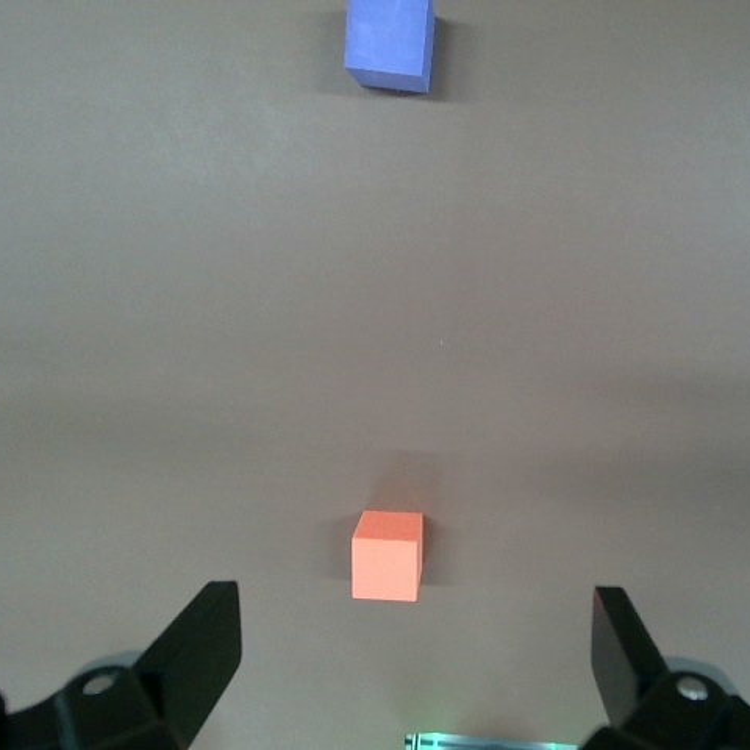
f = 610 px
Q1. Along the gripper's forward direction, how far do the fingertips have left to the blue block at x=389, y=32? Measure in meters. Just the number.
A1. 0.316

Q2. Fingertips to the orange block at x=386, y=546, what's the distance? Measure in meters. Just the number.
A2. 0.411

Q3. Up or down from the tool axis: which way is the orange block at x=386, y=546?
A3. down

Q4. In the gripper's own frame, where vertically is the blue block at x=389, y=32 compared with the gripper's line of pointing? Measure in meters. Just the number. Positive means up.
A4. 0.281

